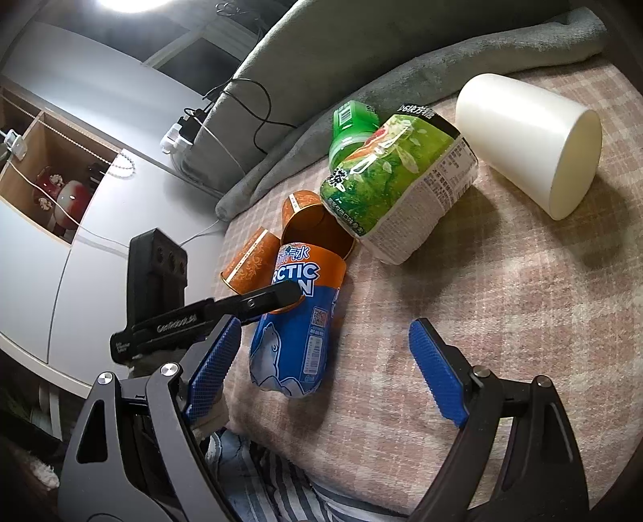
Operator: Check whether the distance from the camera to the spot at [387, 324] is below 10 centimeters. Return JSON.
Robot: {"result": false}
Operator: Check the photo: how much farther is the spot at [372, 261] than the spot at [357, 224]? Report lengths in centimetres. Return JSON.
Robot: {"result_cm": 7.7}
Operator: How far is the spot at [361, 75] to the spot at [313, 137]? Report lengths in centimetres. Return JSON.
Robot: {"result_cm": 12.1}
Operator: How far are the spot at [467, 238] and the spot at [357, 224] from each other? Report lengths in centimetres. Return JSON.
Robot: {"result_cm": 8.6}
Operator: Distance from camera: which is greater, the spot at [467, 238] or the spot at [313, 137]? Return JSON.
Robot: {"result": "spot at [313, 137]"}
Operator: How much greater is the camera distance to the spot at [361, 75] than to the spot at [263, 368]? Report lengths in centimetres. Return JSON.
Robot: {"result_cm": 9.7}
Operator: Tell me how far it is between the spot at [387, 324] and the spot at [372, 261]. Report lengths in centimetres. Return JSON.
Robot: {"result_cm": 6.4}
